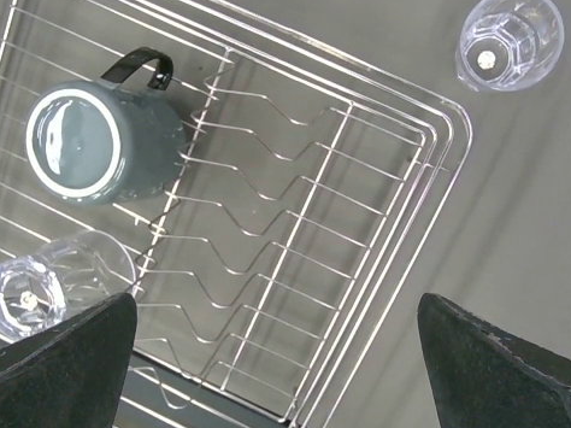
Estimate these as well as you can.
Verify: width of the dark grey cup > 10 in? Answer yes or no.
No

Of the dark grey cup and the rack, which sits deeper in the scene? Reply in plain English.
Ranking the dark grey cup and the rack by depth, the farther comes out as the rack.

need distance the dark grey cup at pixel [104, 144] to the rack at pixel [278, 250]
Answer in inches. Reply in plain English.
The segment joining the dark grey cup at pixel [104, 144] and the rack at pixel [278, 250] has a length of 6.8 in.

